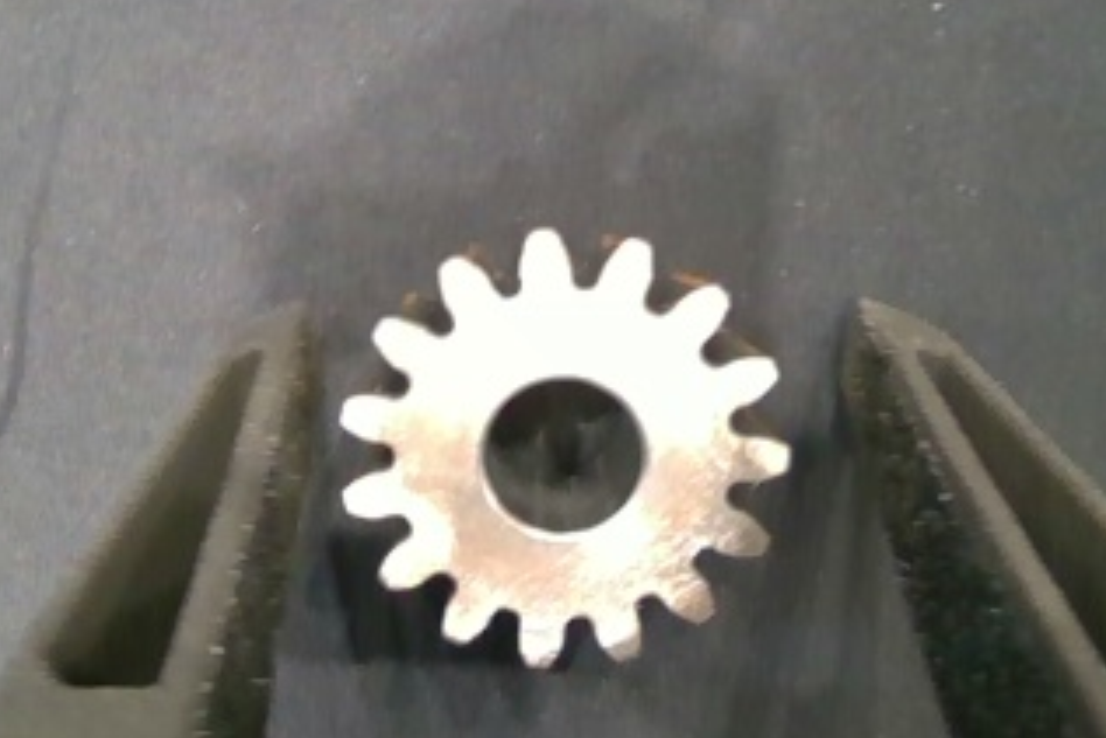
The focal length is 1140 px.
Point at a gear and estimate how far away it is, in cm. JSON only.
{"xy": [586, 428], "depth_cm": 12.5}
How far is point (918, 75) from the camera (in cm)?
12.3
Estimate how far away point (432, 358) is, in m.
0.101
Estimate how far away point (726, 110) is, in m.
0.125
